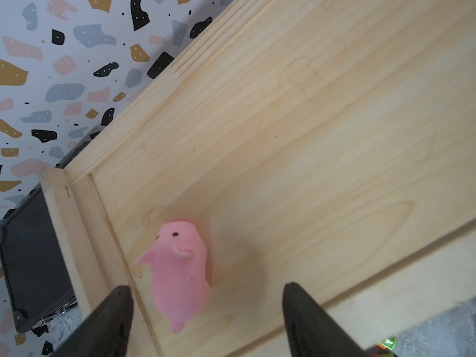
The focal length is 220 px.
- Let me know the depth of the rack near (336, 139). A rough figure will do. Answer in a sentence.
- The rack near (336, 139) has a depth from the camera of 11 cm.
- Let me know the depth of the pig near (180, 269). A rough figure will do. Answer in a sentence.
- The pig near (180, 269) has a depth from the camera of 11 cm.
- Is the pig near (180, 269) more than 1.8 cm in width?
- yep
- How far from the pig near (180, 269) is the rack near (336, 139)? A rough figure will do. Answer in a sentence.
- The rack near (336, 139) and the pig near (180, 269) sit about 10 cm from each other.
